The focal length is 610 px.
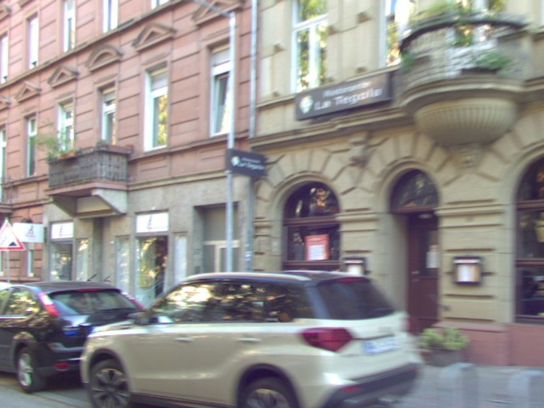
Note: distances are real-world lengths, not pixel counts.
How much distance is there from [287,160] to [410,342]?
769 centimetres

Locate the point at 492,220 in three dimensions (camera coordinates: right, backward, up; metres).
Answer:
(3.54, -9.46, -0.25)

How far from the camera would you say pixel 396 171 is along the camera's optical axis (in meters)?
11.1

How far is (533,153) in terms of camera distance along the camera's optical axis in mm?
9156

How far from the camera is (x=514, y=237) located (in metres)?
9.47

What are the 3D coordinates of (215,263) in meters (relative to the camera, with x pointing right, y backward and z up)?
(-1.32, -15.07, -1.41)

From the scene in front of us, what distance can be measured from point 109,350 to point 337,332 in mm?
2978

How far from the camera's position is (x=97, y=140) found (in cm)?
1974

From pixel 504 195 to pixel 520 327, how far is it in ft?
6.72

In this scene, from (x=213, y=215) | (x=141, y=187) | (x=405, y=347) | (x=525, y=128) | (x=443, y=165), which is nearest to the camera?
(x=405, y=347)

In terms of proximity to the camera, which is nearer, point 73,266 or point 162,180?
point 162,180

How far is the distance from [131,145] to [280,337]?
44.7 feet

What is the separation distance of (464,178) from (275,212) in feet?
15.9

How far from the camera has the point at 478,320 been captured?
9459mm

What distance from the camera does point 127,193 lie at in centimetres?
1788

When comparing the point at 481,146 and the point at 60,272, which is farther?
the point at 60,272

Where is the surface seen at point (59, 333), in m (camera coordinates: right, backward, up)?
(-2.83, -8.54, -1.71)

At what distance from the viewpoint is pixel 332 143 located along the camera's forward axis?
12.2 metres

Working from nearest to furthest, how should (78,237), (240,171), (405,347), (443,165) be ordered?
(405,347)
(443,165)
(240,171)
(78,237)

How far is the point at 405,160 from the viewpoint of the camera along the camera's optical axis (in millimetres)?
10867

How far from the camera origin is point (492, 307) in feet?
30.4

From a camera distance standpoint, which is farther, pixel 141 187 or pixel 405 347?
pixel 141 187

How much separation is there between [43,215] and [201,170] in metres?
8.94
